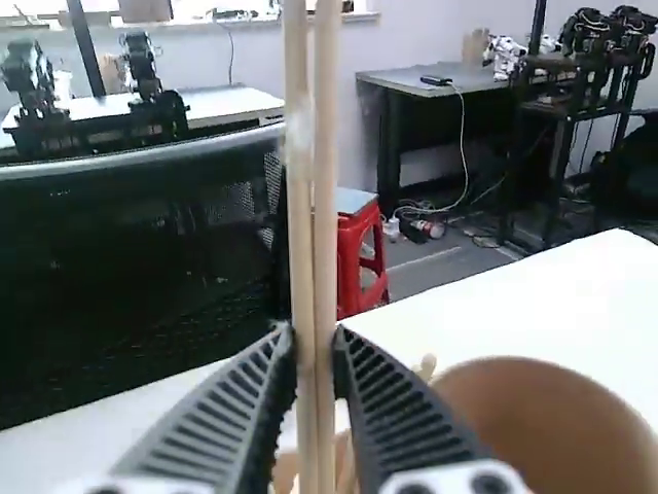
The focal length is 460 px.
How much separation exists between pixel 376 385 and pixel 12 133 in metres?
1.193

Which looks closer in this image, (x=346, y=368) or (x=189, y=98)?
(x=346, y=368)

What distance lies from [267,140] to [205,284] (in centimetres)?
24.8

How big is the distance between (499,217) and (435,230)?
28.2 centimetres

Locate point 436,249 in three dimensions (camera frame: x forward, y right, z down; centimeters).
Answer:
(204.8, 47.0, 0.4)

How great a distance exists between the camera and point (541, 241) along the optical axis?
1936 mm

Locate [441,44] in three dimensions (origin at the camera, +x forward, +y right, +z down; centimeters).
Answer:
(219.0, 52.5, -95.7)

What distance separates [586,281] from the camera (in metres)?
0.552

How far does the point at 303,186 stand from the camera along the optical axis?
0.383 feet

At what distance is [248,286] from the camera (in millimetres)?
704

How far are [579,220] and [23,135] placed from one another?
2.022 metres

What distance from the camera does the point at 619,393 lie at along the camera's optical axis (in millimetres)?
400

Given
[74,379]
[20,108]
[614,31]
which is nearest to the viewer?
[74,379]

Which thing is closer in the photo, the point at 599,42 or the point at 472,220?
the point at 599,42

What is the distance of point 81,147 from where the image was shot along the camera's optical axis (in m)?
1.145

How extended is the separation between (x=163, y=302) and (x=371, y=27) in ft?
5.874

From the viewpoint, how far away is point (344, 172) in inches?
89.92

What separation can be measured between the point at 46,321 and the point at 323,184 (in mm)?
565

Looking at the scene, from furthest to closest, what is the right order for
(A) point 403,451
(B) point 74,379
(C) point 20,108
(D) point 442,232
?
(D) point 442,232, (C) point 20,108, (B) point 74,379, (A) point 403,451

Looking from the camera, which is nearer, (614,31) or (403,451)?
(403,451)

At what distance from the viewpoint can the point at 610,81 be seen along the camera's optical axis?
5.336 feet

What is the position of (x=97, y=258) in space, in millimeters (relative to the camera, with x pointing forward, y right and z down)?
(520, -260, 11)

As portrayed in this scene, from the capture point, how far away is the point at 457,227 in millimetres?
2211
